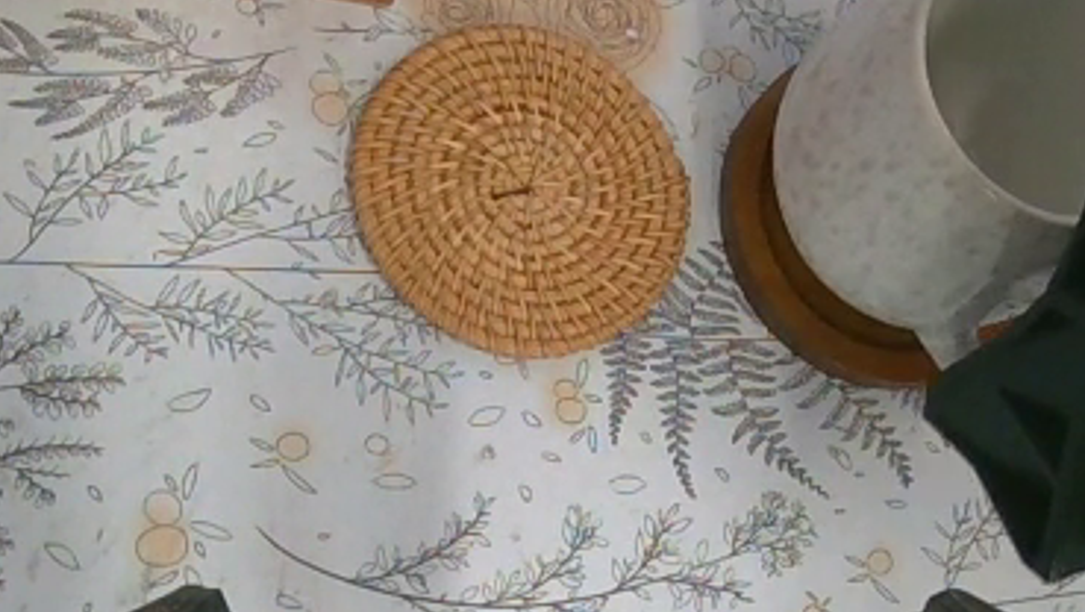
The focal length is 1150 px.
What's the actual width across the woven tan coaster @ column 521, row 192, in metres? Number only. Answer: 0.100
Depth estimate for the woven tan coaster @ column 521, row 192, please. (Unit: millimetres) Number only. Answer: 328
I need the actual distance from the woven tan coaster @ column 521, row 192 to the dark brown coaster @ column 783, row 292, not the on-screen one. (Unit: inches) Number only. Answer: 3.3
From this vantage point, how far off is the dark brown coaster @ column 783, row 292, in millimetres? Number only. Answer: 342
